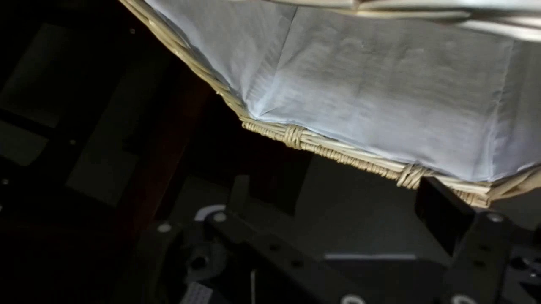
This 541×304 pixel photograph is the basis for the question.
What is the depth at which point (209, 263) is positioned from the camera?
116 millimetres

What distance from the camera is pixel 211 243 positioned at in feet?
0.368

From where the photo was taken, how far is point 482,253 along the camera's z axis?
0.290 ft

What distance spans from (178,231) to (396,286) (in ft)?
0.231

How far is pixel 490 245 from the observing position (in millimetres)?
93

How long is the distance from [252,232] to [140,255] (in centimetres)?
3.5

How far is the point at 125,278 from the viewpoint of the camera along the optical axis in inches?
3.39

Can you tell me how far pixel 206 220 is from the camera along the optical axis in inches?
4.50

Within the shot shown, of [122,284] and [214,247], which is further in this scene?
[214,247]

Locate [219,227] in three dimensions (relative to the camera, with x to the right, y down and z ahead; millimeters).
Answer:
(-18, 26, 109)

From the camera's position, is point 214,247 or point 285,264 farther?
point 214,247

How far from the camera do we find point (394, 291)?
8.3 cm

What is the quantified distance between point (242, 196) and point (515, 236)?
0.103 meters

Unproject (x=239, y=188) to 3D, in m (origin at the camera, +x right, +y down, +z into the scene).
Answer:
(-0.015, 0.016, 0.141)

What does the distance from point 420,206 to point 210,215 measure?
0.107 m

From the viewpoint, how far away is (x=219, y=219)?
0.374ft

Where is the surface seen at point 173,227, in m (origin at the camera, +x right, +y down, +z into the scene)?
(-0.034, 0.026, 0.108)

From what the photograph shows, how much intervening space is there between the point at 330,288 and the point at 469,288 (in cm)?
3.3

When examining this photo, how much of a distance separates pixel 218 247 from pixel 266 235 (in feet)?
0.073

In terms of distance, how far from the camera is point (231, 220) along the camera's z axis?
0.374 ft
